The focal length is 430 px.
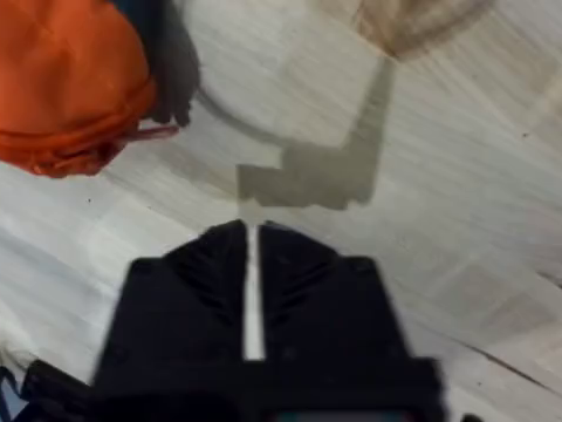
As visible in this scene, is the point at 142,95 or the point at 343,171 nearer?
the point at 142,95

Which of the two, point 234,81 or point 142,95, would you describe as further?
point 234,81

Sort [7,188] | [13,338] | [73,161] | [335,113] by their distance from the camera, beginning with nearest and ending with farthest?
[73,161], [335,113], [7,188], [13,338]

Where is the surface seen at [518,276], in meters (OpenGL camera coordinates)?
(0.113, -0.031, -0.214)

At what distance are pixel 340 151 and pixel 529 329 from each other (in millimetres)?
139

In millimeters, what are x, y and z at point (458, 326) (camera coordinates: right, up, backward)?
(96, -63, -241)

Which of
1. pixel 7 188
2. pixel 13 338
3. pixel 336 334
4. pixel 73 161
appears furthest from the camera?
pixel 13 338

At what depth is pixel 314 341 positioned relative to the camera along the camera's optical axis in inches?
4.89

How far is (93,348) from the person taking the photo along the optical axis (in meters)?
0.348

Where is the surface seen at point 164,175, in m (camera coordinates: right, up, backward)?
(-0.062, 0.019, -0.224)

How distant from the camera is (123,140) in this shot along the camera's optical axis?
165 mm

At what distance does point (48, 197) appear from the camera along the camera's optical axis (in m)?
0.253

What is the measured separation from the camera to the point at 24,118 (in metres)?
0.129

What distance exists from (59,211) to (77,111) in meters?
0.143

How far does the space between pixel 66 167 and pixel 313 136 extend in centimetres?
10.3

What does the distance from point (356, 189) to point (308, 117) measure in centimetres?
4.2

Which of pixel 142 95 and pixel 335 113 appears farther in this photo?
pixel 335 113

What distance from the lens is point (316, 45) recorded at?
0.170 m

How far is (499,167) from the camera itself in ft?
0.604

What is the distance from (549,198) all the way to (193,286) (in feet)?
0.495

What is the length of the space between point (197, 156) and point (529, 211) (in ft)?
0.501

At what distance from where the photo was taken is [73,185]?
0.244m

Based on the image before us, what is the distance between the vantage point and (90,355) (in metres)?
0.355
